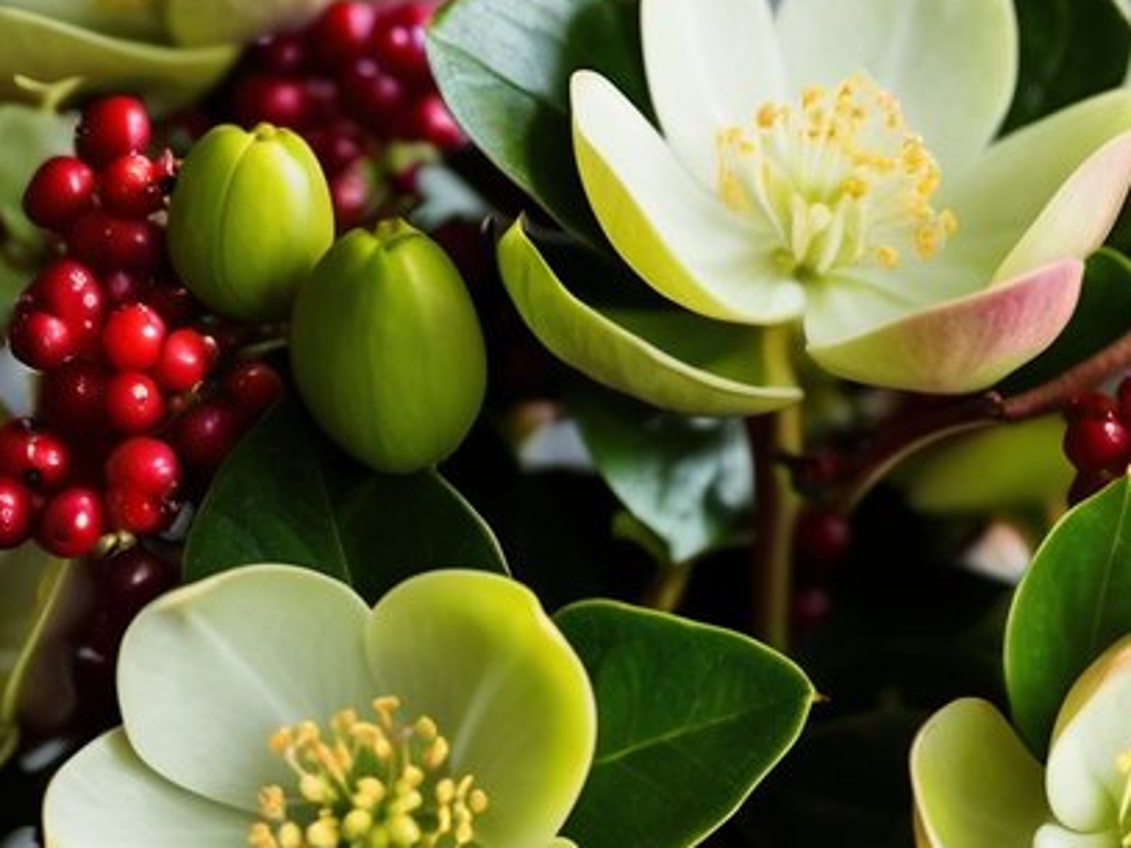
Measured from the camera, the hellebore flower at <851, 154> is 0.69 meters away.
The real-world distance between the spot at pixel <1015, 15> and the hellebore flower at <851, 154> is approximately 0.04 meters.
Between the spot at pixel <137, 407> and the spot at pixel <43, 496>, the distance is 0.02 meters.
